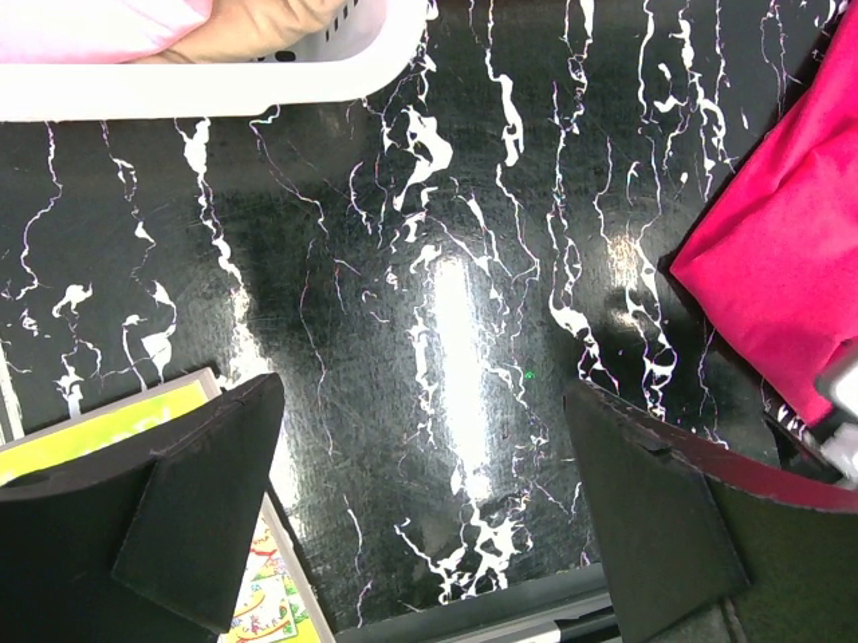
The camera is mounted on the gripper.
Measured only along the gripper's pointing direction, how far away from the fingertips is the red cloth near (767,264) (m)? ~0.172 metres
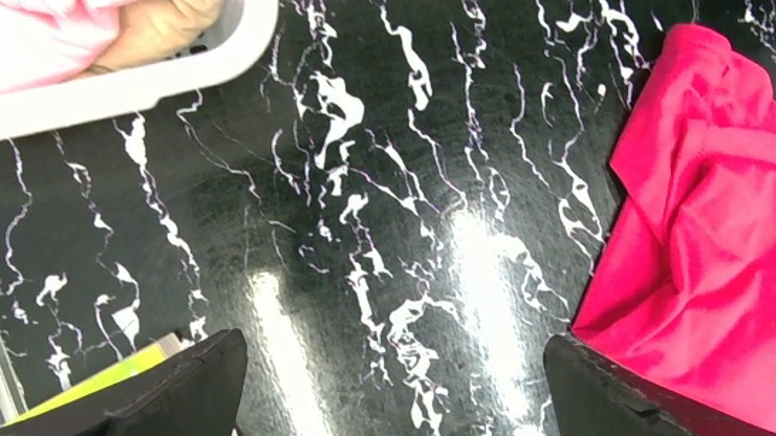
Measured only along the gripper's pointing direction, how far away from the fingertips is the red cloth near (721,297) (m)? ~0.142 metres
